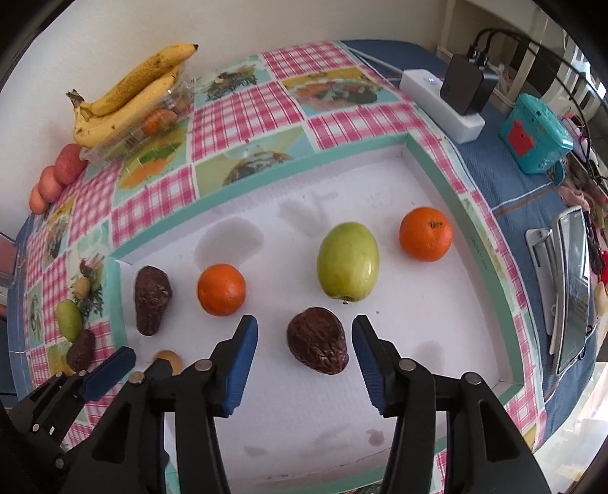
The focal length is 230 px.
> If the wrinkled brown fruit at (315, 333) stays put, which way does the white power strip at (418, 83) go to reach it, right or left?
Left
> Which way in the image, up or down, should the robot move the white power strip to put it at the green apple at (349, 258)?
Down
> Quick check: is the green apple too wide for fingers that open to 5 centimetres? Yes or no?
No
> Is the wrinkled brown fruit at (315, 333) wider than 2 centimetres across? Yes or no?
Yes
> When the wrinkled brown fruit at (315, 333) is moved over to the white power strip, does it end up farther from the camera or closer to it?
Farther
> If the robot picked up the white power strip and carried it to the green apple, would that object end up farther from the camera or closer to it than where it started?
Closer
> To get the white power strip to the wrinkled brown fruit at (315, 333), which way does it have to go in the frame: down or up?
Down
